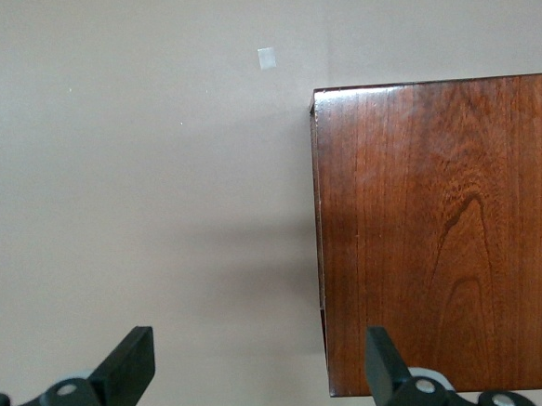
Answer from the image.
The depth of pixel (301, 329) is 62.1 cm.
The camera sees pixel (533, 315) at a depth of 37.8 cm.
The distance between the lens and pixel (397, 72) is 53.8 cm.
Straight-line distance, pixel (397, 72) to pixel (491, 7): 15.9 cm.
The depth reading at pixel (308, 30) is 53.5 cm.
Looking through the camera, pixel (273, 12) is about 53.4 cm away.
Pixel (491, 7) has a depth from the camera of 51.2 cm.
